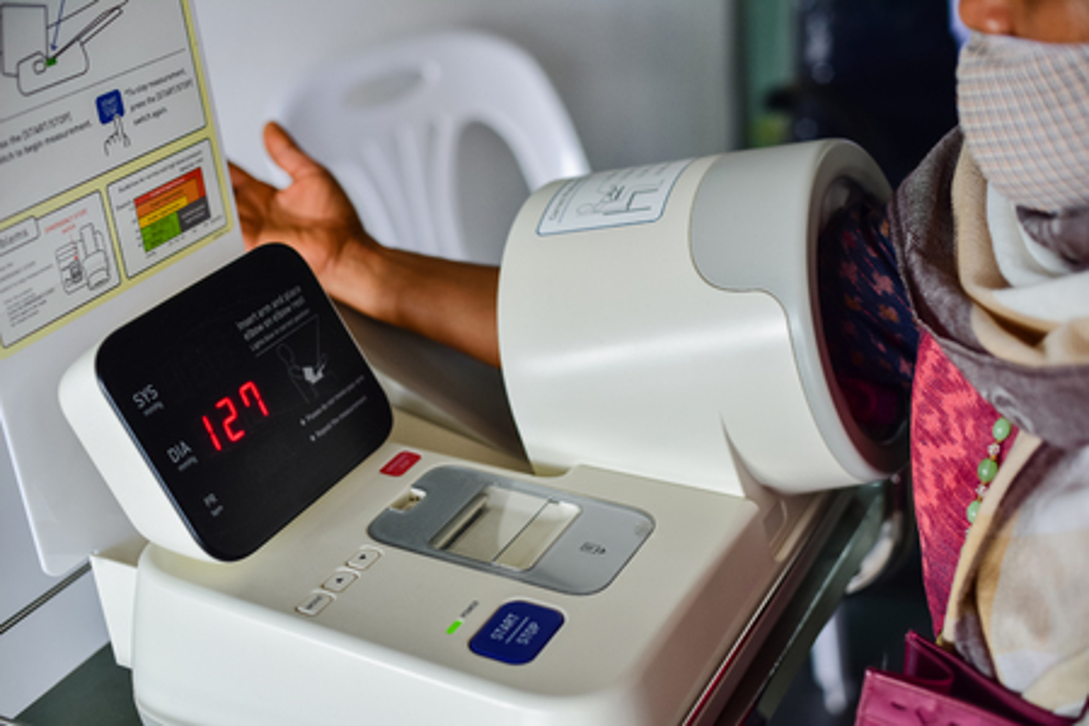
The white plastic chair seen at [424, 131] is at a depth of 184 cm.
